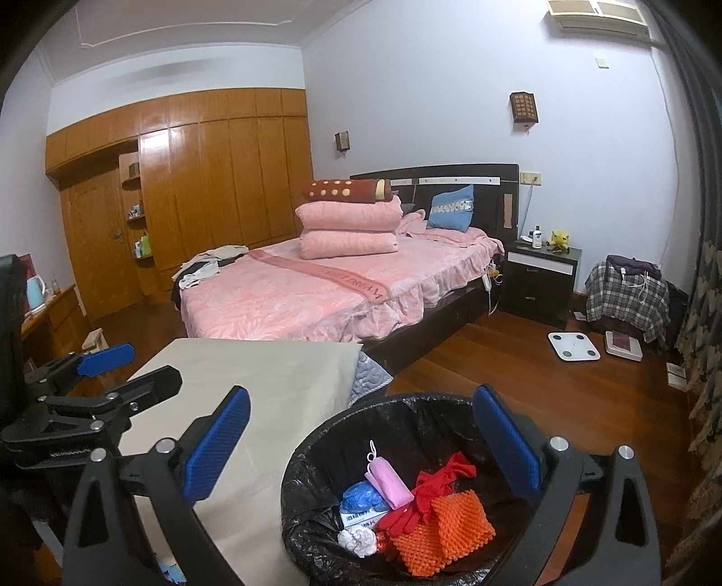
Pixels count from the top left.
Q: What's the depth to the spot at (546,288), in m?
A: 1.451 metres
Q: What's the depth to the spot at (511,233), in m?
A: 1.805 metres
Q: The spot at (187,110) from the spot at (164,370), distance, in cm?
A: 372.8 centimetres
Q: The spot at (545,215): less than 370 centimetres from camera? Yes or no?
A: Yes
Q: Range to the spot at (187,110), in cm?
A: 218.4 centimetres
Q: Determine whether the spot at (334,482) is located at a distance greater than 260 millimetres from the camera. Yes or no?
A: Yes
